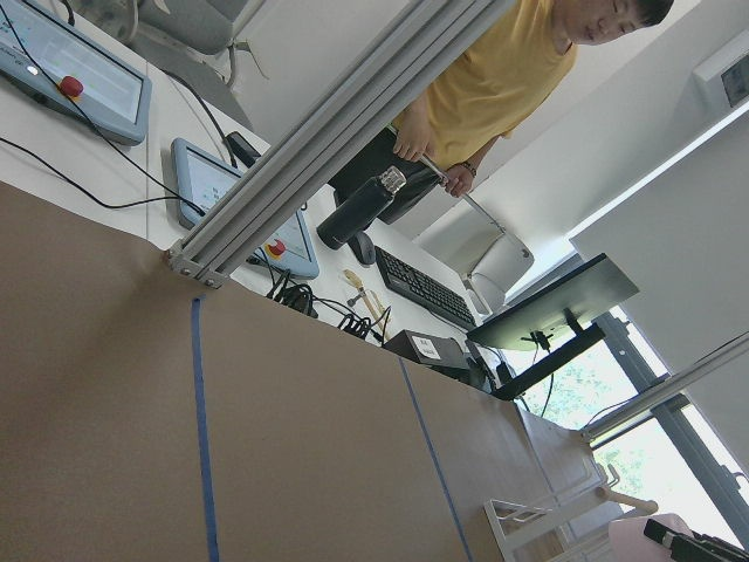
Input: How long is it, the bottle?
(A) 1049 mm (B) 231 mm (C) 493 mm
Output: B
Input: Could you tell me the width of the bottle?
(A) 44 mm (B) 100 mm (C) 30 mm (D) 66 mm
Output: D
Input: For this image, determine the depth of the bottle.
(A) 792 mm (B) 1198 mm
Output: B
